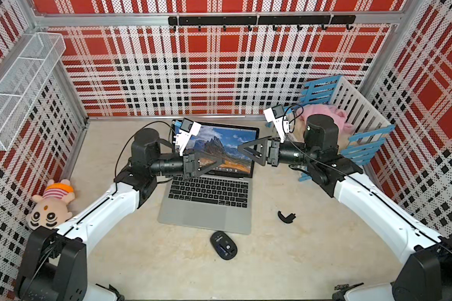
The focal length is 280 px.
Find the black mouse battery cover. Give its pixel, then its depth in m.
(288, 219), 0.937 m
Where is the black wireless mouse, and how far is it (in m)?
(224, 245), 0.852 m
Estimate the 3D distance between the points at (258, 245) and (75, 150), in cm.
83.0
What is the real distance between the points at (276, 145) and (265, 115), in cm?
8.6
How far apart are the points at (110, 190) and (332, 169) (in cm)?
46.2
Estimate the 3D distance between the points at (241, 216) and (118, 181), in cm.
48.9
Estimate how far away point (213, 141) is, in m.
0.983
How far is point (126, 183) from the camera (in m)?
0.611
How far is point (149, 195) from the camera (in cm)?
65.5
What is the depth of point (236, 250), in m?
0.846
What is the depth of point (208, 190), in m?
0.999
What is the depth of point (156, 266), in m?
0.844
